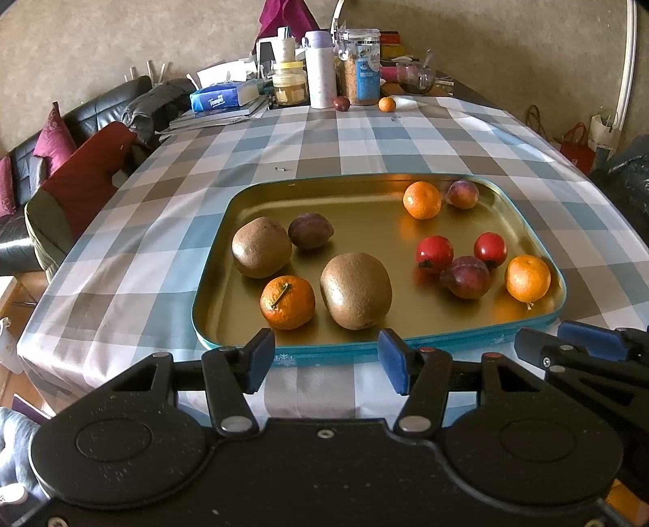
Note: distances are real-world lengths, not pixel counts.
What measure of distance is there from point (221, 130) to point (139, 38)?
5.269 ft

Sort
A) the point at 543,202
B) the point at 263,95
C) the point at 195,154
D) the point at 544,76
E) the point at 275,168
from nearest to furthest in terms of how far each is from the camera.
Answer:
the point at 543,202
the point at 275,168
the point at 195,154
the point at 263,95
the point at 544,76

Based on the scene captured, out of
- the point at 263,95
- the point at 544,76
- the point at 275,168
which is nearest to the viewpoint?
the point at 275,168

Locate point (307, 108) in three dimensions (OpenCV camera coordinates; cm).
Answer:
(-4.6, -36.5, 64.5)

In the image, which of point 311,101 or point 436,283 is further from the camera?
point 311,101

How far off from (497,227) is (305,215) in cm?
21.1

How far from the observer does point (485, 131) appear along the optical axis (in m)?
0.513

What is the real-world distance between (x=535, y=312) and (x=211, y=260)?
0.291m

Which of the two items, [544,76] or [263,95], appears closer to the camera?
[263,95]

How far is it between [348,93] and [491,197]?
464 mm

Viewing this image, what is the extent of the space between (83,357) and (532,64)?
7.726 ft

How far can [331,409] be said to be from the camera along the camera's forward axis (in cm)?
18.6

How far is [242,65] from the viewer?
632mm

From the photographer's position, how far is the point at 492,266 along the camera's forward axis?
0.252 meters

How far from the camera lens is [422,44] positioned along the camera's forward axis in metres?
1.347

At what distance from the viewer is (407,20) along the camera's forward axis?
1.249 meters

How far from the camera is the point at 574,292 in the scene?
0.751 ft

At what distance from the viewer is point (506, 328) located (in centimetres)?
18.3

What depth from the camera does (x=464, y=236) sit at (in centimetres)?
29.3

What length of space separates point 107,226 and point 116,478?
46.4cm

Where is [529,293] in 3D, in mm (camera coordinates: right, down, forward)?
(167, 24, 210)

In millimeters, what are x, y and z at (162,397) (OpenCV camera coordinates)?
(-42, 34, 64)

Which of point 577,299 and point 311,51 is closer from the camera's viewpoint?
point 577,299
